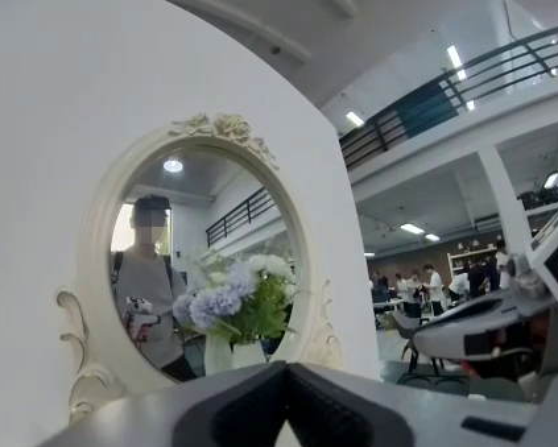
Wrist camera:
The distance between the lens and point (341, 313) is 0.583 meters.
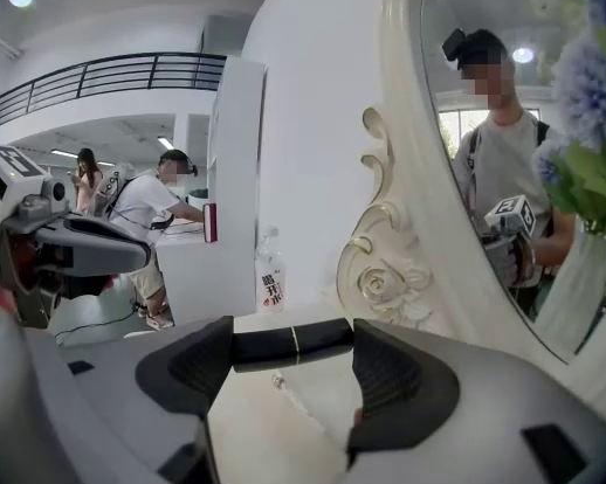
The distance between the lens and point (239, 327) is 0.357 meters.
